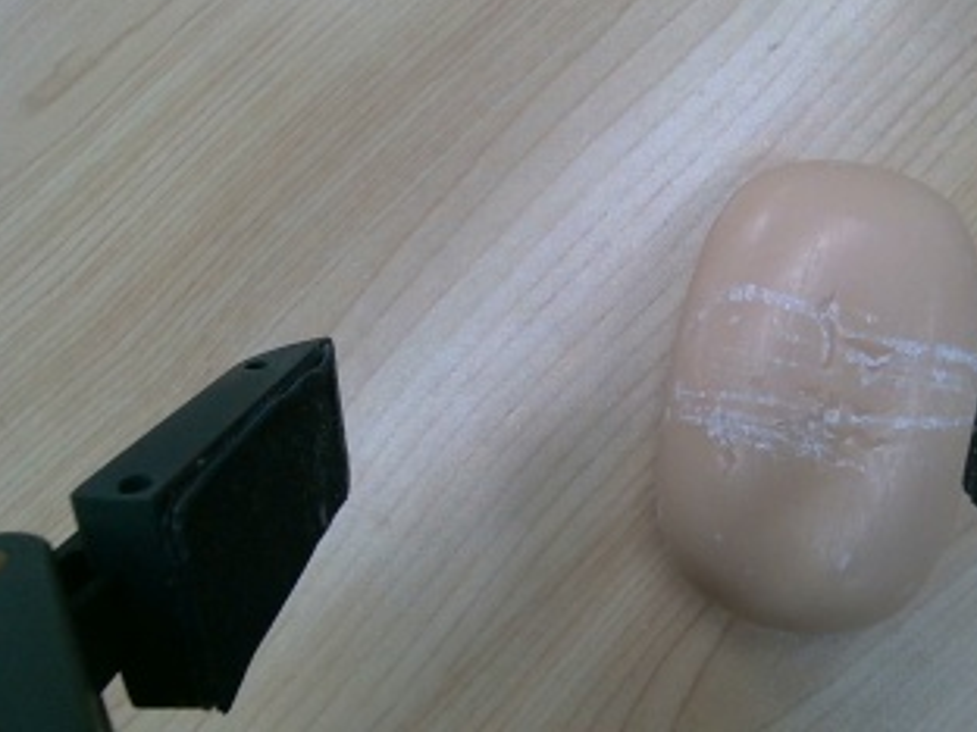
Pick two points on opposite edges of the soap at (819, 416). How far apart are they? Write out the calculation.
Actual size ≈ 9.0 cm
Endpoints: (791, 626), (854, 165)
Apparent size = √((854 - 791)² + (626 - 165)²) = 465 px
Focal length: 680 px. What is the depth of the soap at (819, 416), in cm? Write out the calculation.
Depth = focal length × actual size / apparent size = 680 × 9.0 / 465 = 13.2 cm
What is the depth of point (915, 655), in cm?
14.1
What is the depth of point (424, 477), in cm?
15.6
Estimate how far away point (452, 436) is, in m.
0.156
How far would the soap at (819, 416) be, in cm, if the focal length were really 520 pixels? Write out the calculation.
Depth = focal length × actual size / apparent size = 520 × 9.0 / 465 = 10.1 cm
